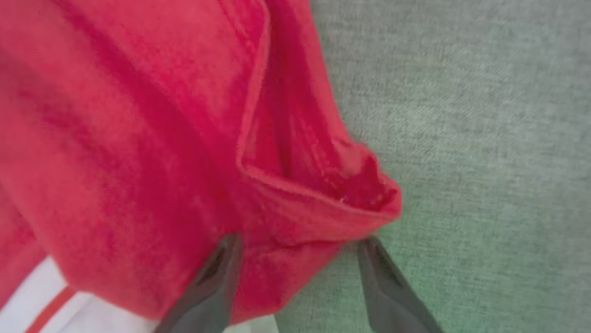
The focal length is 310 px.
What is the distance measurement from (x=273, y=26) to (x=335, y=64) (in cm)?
2.3

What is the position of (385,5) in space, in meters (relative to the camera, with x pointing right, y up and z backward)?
(0.029, 0.051, -0.102)

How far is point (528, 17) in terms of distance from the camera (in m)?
0.097

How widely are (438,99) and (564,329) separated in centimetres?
8.6

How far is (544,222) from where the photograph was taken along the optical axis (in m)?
0.096

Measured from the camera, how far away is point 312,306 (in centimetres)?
10.7

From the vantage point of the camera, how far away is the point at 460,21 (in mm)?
99

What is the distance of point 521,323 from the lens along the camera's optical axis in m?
0.098

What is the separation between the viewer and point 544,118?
0.096 metres

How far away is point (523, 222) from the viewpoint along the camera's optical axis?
0.097 meters

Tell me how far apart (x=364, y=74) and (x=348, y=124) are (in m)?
0.017

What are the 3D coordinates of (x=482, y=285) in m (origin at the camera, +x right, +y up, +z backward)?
(0.061, -0.039, -0.099)

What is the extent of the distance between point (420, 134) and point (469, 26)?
0.036 m

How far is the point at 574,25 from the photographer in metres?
0.096

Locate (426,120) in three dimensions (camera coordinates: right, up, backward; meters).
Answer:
(0.042, 0.015, -0.101)

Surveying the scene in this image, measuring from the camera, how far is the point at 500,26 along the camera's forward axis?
0.322ft
